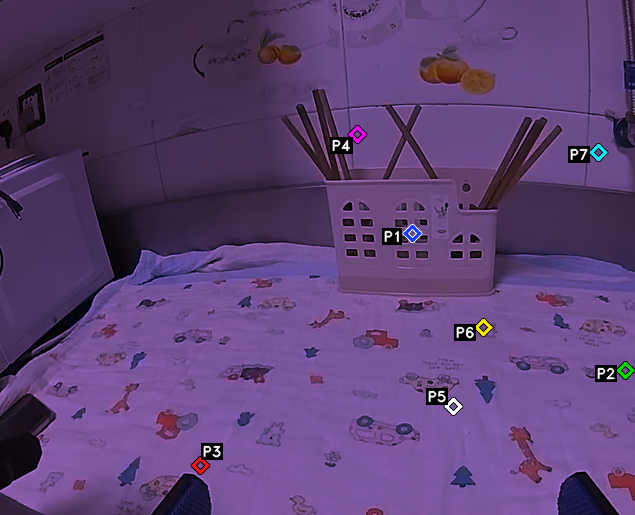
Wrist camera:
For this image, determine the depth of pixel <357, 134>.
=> 60.4 cm
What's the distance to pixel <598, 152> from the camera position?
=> 50.6 cm
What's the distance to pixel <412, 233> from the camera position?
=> 48.3 cm
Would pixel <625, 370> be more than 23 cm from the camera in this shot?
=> yes
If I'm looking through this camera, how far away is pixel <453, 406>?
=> 32.0 cm
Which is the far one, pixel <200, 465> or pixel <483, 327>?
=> pixel <483, 327>
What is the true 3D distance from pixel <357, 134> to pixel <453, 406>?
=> 41.3 cm
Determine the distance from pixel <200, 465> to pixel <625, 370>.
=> 38.7 cm
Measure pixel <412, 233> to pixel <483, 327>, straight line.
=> 13.3 cm
